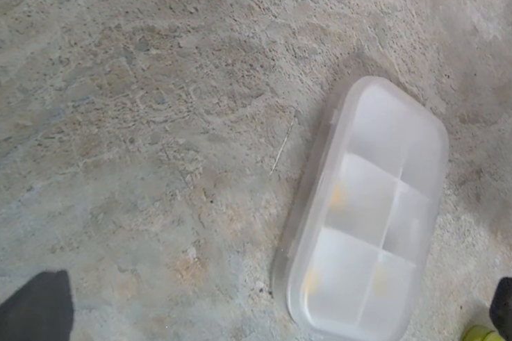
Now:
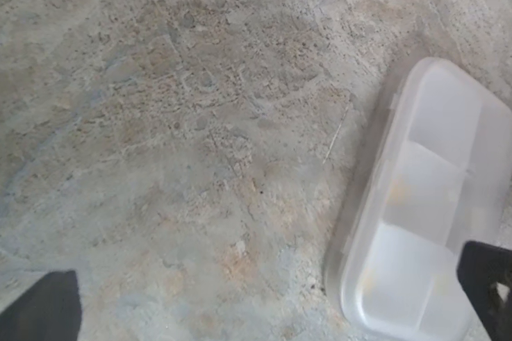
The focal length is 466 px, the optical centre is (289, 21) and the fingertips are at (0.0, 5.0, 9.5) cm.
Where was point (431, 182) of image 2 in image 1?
[370, 191]
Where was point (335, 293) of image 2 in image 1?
[282, 296]
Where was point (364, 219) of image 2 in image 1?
[307, 225]
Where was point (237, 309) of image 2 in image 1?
[188, 312]
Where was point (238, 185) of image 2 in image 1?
[189, 195]
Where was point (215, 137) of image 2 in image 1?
[167, 151]
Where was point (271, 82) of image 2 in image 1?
[221, 99]
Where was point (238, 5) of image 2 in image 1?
[189, 31]
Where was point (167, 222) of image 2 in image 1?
[121, 230]
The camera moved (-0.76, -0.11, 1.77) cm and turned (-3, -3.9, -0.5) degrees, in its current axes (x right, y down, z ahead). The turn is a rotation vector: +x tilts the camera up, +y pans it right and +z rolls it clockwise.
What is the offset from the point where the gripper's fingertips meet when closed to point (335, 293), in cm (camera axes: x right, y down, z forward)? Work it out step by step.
In image 1: (282, 296)
Lens distortion: small
With the camera's turn undone = (282, 296) rotated by (3, 3.9, 0.5) degrees = (311, 264)
Shift in y = 264 − 293 = -29 px
Pixels from centre = 264 − 21 = 243 px
Depth = (focal length × move down − pixels from centre × move ahead) ÷ shift = (466 × (-0.11) − 243 × 1.77) ÷ (-29) = (-51.26 − 430.11) ÷ (-29) = -481.37 ÷ (-29) = 16.6 cm
Right of the camera ≈ 1.7 cm
Down from the camera ≈ 9.0 cm
From the fingertips = (right, down, depth) − fingertips = (1.7, 9.0, 16.6) − (0.0, 5.0, 9.5) = (1.7, 4.0, 7.1) cm
Would the fingertips close on that exact spot? no
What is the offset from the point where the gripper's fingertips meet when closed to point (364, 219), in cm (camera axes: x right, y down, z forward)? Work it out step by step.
In image 1: (307, 225)
Lens distortion: small
With the camera's turn undone = (307, 225) rotated by (3, 3.9, 0.5) degrees = (337, 198)
Shift in x = 337 − 364 = -27 px
Pixels from centre = 337 − 289 = 48 px
Depth = (focal length × move right − pixels from centre × move ahead) ÷ shift = (466 × (-0.76) − 48 × 1.77) ÷ (-27) = (-354.16 − 84.96) ÷ (-27) = -439.12 ÷ (-27) = 16.3 cm
Right of the camera ≈ 2.6 cm
Down from the camera ≈ 6.4 cm
From the fingertips = (right, down, depth) − fingertips = (2.6, 6.4, 16.3) − (0.0, 5.0, 9.5) = (2.6, 1.4, 6.8) cm
Would the fingertips close on that exact spot? no
